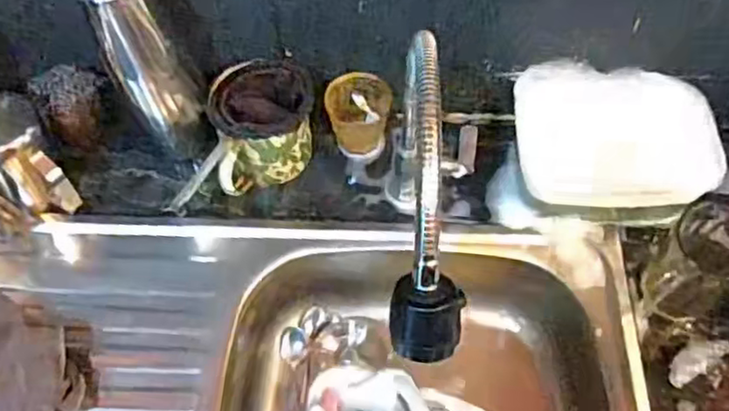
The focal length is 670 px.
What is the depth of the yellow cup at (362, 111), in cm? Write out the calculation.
Edges: (358, 71), (358, 159)
Actual size ≈ 9.9 cm
Size in pixels = 159 - 71 = 88 px
Distance = focal length × actual size / size in pixels = 670 × 9.9 / 88 = 75.4 cm
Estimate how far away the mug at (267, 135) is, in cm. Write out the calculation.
Edges: (261, 58), (261, 187)
Actual size ≈ 13.9 cm
Size in pixels = 187 - 58 = 129 px
Distance = focal length × actual size / size in pixels = 670 × 13.9 / 129 = 72.2 cm
